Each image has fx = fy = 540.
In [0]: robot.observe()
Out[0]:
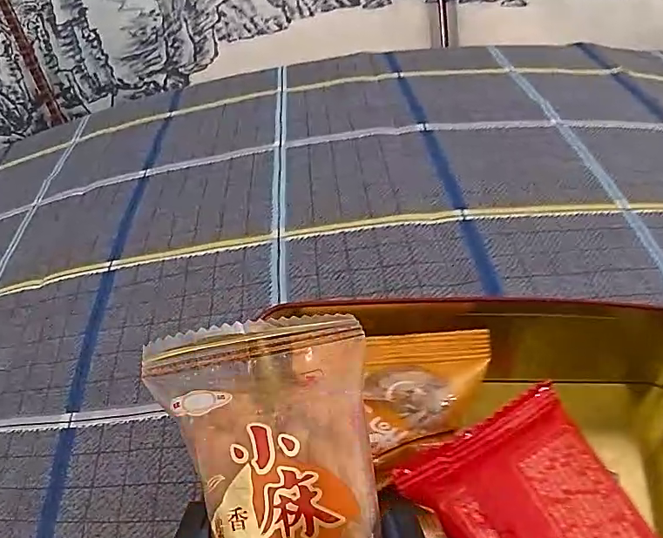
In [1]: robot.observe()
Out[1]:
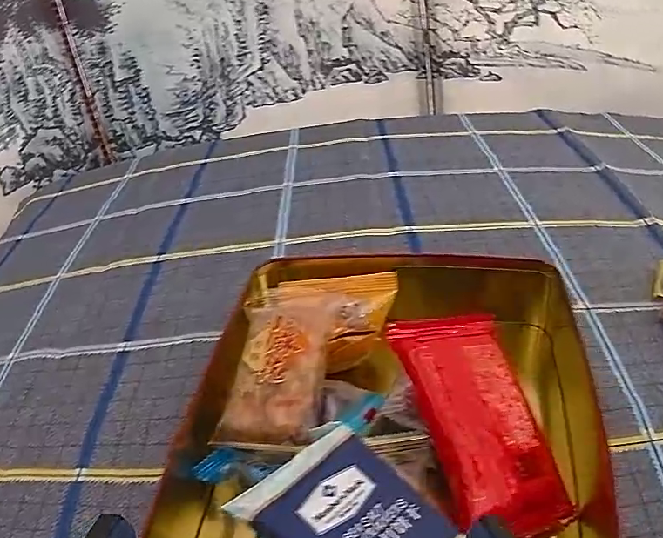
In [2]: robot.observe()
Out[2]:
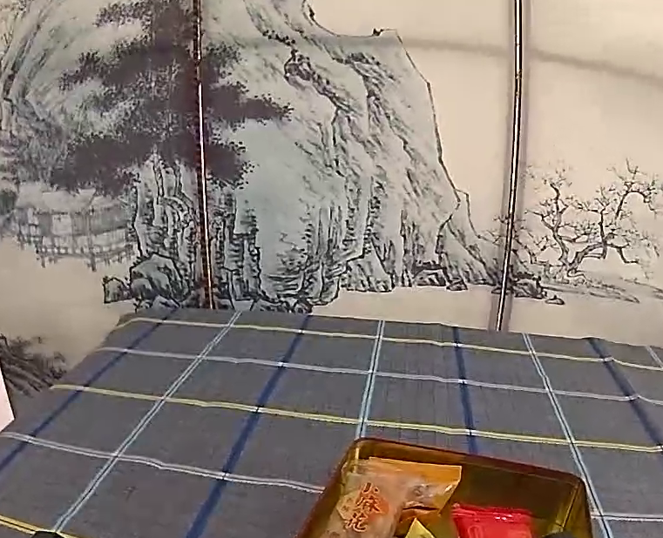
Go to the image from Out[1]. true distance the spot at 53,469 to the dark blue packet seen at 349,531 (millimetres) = 192
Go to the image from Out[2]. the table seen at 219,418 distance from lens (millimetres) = 495
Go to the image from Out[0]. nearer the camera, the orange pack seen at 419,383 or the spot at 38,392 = orange pack seen at 419,383
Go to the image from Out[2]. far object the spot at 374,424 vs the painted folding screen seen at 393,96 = painted folding screen seen at 393,96
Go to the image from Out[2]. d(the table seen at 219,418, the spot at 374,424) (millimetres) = 150
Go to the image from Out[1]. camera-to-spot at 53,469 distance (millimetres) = 264
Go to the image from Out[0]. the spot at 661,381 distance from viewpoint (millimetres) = 190
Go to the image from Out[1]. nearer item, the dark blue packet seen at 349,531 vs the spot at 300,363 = dark blue packet seen at 349,531
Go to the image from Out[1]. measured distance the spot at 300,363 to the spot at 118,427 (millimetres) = 126
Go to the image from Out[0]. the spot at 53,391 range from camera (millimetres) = 242
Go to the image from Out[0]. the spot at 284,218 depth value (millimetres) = 316
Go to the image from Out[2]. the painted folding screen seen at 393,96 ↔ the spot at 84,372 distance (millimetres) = 591
